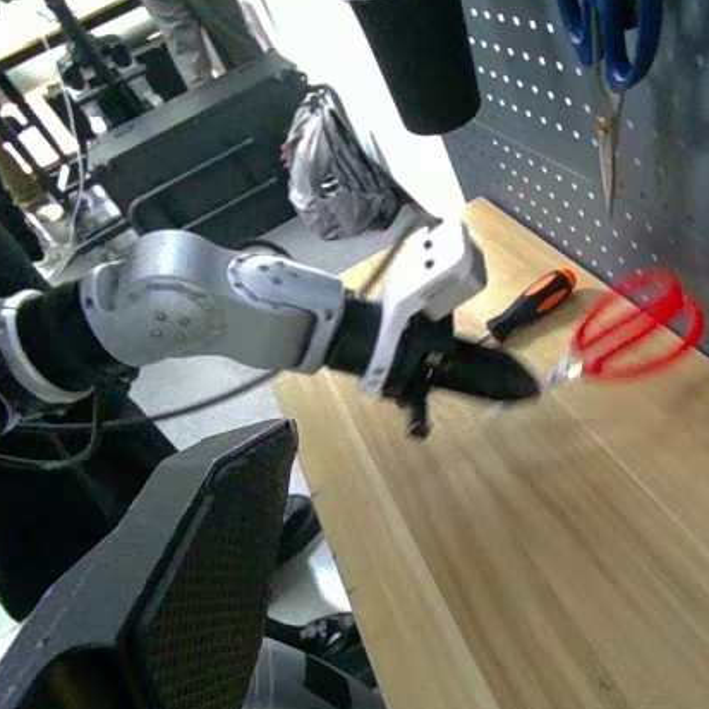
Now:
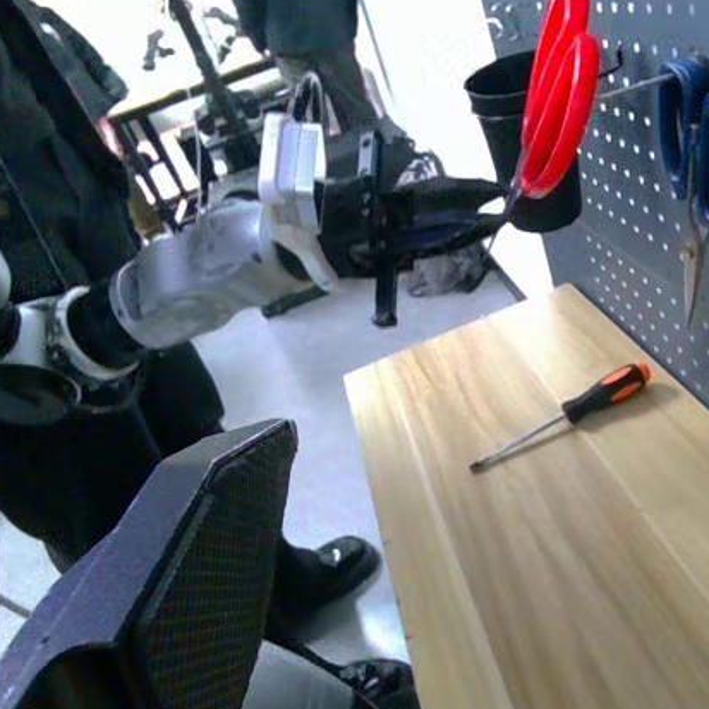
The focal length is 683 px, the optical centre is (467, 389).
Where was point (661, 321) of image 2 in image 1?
[581, 221]
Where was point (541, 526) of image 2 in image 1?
[478, 453]
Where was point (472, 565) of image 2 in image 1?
[410, 505]
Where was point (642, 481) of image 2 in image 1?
[580, 391]
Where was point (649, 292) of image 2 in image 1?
[565, 190]
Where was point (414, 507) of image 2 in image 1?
[341, 452]
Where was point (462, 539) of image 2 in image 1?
[396, 480]
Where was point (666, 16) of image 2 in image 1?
out of view
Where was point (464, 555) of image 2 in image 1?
[399, 496]
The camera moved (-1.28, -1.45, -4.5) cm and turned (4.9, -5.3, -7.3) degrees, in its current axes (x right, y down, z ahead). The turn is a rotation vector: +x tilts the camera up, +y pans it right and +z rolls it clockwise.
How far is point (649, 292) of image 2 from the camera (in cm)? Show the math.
Same point in image 1: (565, 190)
Lens distortion: small
Without the rotation = (565, 190) rotated by (-4.9, 5.3, 7.3) degrees = (649, 267)
Disparity in y = 267 − 292 = -25 px
Pixels from centre = 267 − 389 = -122 px
Depth = (focal length × move down − pixels from centre × move ahead) / disparity = (683 × (-1.45) − (-122) × (-4.5)) / (-25) = (-990.35 − 549) / (-25) = -1539.35 / (-25) = 61.6 cm
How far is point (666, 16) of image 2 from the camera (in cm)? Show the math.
Same point in image 1: out of view, so can't triangulate
Depth ≈ 39.3 cm
